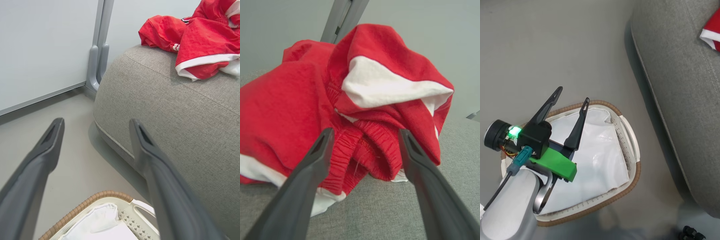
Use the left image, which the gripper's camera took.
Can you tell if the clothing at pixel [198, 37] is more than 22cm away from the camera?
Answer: Yes.
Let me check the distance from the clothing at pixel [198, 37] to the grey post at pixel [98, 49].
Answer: Looks like 45.0cm.
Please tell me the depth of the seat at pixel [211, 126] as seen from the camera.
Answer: The camera is 30.3cm from the seat at pixel [211, 126].
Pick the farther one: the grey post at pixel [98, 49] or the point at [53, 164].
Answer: The farther one is the grey post at pixel [98, 49].
